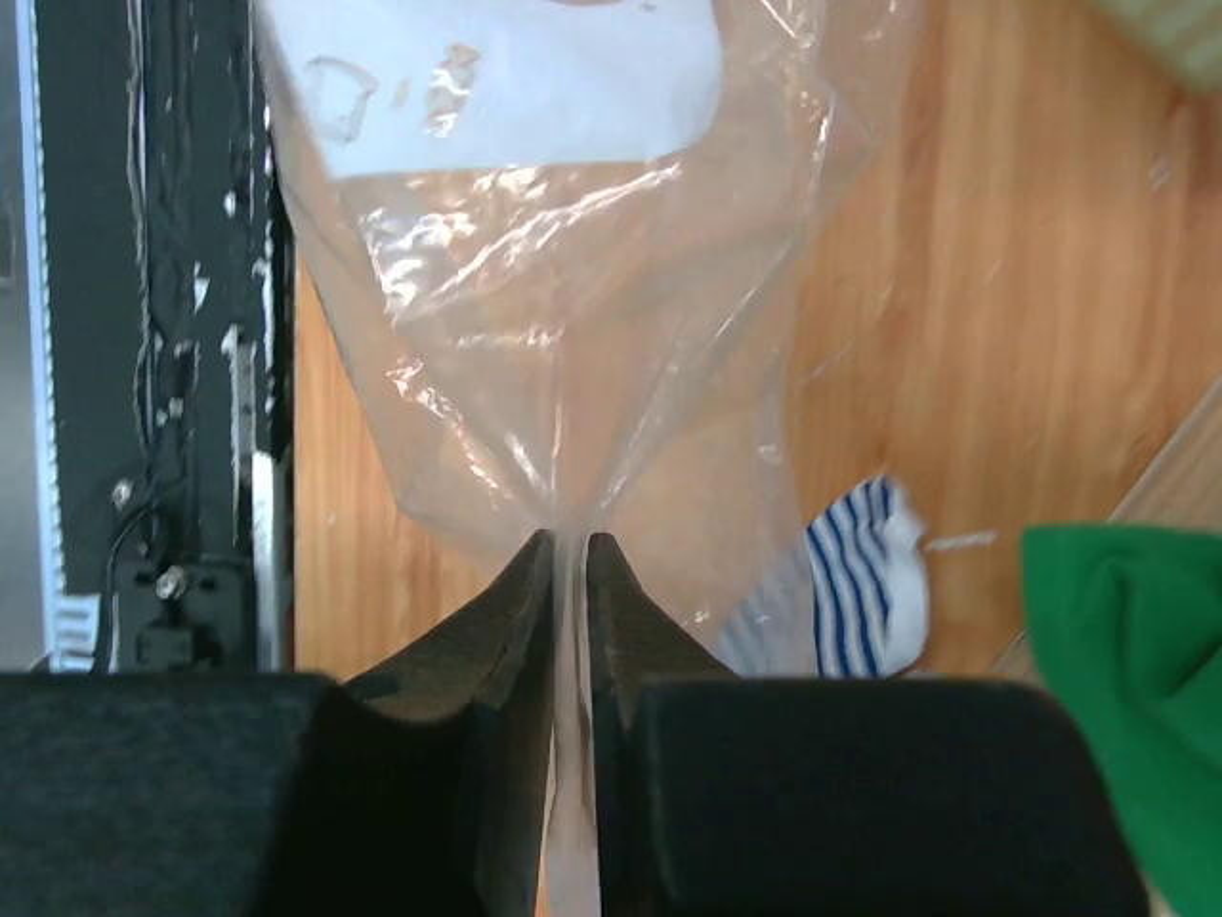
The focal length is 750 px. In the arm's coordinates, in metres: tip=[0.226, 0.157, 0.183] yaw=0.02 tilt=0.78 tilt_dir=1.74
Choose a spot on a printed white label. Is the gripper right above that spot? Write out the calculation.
Printed white label: at (447, 65)
Going straight down, the gripper lands at: (647, 461)
Error right in the image ≈ -0.086 m
Error up in the image ≈ 0.167 m
Image right, in the arm's axes = (cos(yaw), sin(yaw)) = (cos(0.02), sin(0.02)) = (1.000, 0.020)
Image up, in the arm's axes = (-sin(yaw), cos(yaw)) = (-0.020, 1.000)
Move = error right × image right + error up × image up = -0.086 × (1.000, 0.020) + 0.167 × (-0.020, 1.000) = (-0.089, 0.165) m
Target = tip + move = (0.226, 0.157) + (-0.089, 0.165) = (0.137, 0.322) m
Distance to move = √((-0.089)² + 0.165²) = 0.187 m
Lined up (within 0.02 m)? 0.187 ≥ 0.02, so no
